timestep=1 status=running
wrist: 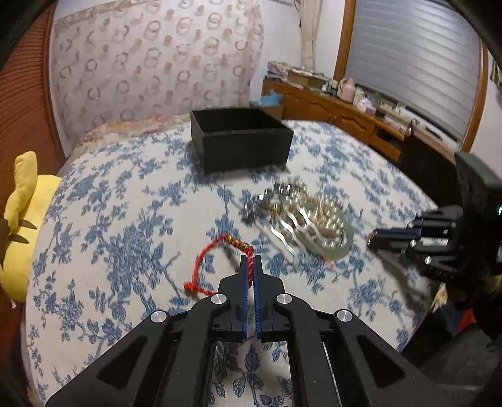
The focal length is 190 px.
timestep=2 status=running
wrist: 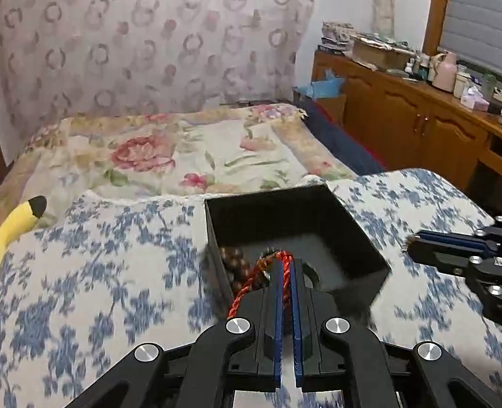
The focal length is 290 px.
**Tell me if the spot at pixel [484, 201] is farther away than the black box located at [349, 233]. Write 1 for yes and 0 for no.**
1

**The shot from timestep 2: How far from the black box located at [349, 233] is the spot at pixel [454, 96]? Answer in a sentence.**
The black box located at [349, 233] lies at a distance from the spot at pixel [454, 96] of about 158.6 cm.

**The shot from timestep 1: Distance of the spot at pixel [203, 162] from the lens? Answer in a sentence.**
The estimated depth of the spot at pixel [203, 162] from the camera is 23.8 cm.

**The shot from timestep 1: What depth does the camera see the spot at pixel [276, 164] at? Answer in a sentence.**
From the lens, the spot at pixel [276, 164] is about 28.3 cm away.

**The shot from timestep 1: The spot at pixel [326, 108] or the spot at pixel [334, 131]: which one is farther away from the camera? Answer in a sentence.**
Of the spot at pixel [326, 108] and the spot at pixel [334, 131], the one sitting further away is the spot at pixel [326, 108].

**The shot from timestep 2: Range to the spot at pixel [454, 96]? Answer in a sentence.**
In camera coordinates, the spot at pixel [454, 96] has a depth of 128.6 cm.

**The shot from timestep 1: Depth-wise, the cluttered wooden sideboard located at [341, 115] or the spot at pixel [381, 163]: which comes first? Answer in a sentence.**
Of the two, the cluttered wooden sideboard located at [341, 115] and the spot at pixel [381, 163], the one nearest the camera is the spot at pixel [381, 163].

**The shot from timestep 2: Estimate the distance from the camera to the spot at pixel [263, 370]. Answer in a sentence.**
In camera coordinates, the spot at pixel [263, 370] has a depth of 6.8 cm.

